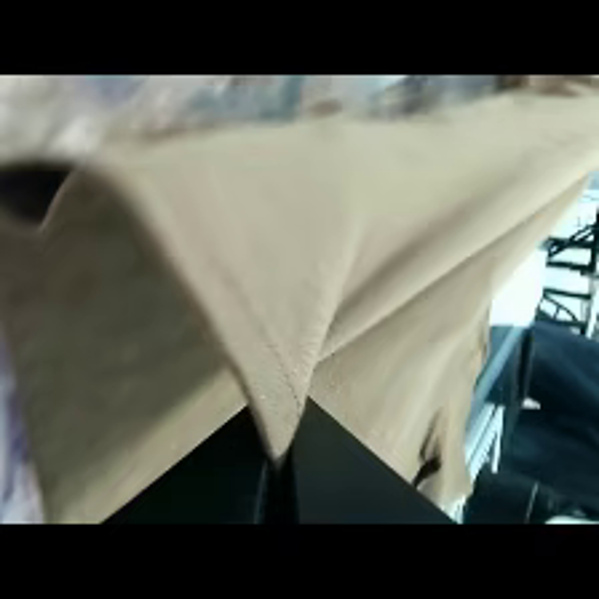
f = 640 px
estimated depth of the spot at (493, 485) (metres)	0.78
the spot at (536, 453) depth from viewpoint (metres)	1.33
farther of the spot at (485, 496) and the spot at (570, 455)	spot at (570, 455)
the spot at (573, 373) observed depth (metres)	1.37
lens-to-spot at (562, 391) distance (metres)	1.37
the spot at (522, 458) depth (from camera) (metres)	1.33
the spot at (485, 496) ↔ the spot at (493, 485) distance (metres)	0.02
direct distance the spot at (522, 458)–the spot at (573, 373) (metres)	0.22
